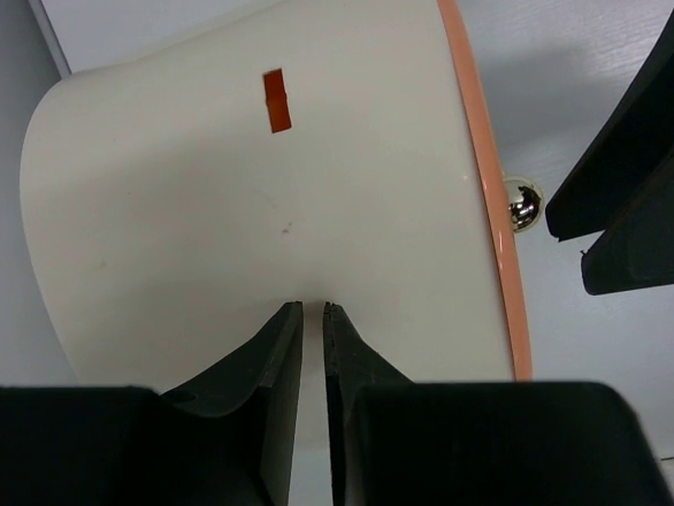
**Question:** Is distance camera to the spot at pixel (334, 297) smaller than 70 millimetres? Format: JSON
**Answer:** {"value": false}

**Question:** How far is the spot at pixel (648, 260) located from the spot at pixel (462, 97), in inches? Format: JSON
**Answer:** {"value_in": 3}

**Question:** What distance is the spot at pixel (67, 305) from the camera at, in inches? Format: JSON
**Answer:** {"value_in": 7}

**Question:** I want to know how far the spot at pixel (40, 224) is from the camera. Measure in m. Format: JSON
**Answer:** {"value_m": 0.16}

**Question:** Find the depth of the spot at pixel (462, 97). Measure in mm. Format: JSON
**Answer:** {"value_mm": 130}

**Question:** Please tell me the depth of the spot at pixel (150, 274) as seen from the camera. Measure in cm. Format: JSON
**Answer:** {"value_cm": 16}

